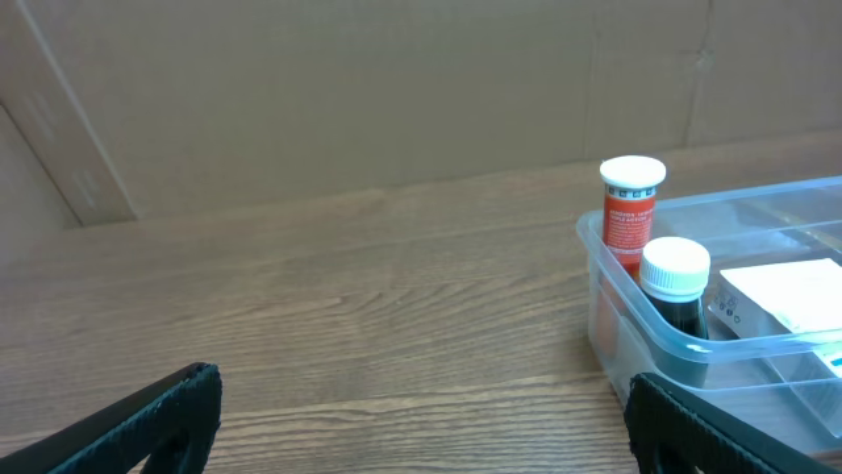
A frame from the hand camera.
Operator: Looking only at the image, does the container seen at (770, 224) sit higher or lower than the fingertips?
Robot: The container seen at (770, 224) is higher in the image.
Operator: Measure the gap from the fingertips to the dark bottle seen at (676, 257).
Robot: My estimate: 6.6 in.
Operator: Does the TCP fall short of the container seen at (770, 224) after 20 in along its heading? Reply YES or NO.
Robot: NO
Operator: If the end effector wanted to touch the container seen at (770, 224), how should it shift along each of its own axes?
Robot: Go 9.5 in right, 1.9 in down and 7.7 in forward.
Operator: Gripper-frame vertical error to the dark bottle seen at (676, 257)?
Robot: Go 1.0 in down.
